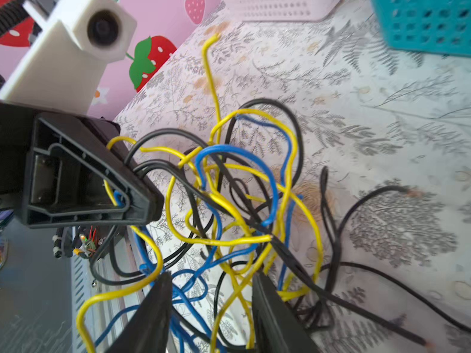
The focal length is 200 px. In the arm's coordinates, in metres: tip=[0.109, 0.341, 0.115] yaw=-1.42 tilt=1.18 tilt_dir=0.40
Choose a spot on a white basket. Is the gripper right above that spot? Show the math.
White basket: pixel (250, 6)
Spot straight below the gripper: (273, 302)
Gap right in the image ≈ 0.054 m (as if seen from straight overhead; perspective puts the point's pixel left of the landing spot)
Gap up in the image ≈ 0.400 m
Image right, in the arm's axes = (cos(yaw), sin(yaw)) = (cos(-1.42), sin(-1.42)) = (0.150, -0.989)
Image up, in the arm's axes = (-sin(yaw), cos(yaw)) = (0.989, 0.150)
Move = gap right * image right + gap up * image up = 0.054 * (0.150, -0.989) + 0.400 * (0.989, 0.150) = (0.404, 0.007) m
Goal = tip + move = (0.109, 0.341) + (0.404, 0.007) = (0.513, 0.348) m
Distance to move = sqrt(0.404^2 + 0.007^2) = 0.404 m
Lined up (within 0.02 m)? 0.404 >= 0.02, so no
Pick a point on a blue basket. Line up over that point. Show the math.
Blue basket: pixel (450, 13)
Spot straight below the gripper: (273, 302)
Gap right in the image ≈ 0.182 m
Gap up in the image ≈ 0.160 m
Image right, in the arm's axes = (cos(yaw), sin(yaw)) = (cos(-1.42), sin(-1.42)) = (0.150, -0.989)
Image up, in the arm's axes = (-sin(yaw), cos(yaw)) = (0.989, 0.150)
Move = gap right * image right + gap up * image up = 0.182 * (0.150, -0.989) + 0.160 * (0.989, 0.150) = (0.186, -0.156) m
Goal = tip + move = (0.109, 0.341) + (0.186, -0.156) = (0.295, 0.185) m
Distance to move = sqrt(0.186^2 + (-0.156)^2) = 0.243 m
Already lined up (within 0.02 m)? 0.243 >= 0.02, so no
